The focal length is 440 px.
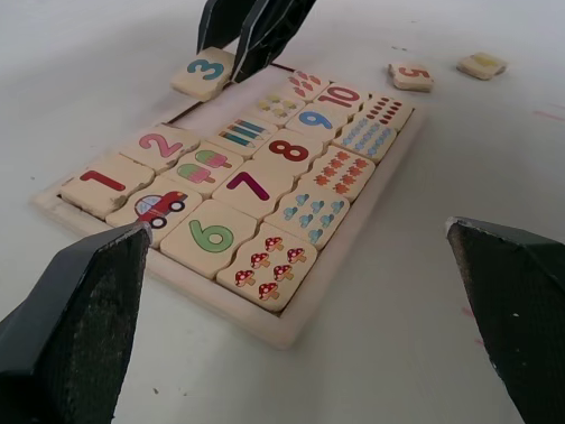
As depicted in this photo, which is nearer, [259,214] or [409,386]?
[409,386]

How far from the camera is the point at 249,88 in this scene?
0.28 meters

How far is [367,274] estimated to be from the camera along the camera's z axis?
18.1 centimetres

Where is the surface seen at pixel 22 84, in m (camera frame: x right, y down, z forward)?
(-0.155, -0.076, 0.250)

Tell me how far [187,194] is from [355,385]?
104 mm

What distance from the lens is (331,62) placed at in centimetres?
32.8

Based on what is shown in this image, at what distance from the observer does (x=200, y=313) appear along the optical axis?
0.16 meters

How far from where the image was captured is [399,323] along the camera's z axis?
0.17 meters

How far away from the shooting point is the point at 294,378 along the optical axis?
0.475ft

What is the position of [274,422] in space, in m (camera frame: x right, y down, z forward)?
(-0.003, 0.063, 0.134)

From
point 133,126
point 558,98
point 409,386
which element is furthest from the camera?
point 558,98

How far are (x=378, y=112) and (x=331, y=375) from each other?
17.2 cm

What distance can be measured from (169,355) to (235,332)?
23mm

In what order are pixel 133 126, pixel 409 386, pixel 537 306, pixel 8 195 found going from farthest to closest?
pixel 133 126 > pixel 8 195 > pixel 409 386 > pixel 537 306

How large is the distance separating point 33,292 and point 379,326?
0.13m

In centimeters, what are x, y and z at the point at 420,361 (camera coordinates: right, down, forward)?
(4.7, 5.1, 15.6)

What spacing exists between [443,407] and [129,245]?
11.4 centimetres

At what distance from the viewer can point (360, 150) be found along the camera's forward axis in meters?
0.24

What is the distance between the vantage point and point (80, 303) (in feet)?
0.21

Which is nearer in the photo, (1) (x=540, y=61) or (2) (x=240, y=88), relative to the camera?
(2) (x=240, y=88)

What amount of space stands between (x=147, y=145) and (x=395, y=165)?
5.11 inches

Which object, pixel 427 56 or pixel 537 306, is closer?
pixel 537 306

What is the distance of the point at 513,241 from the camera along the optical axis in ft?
0.27
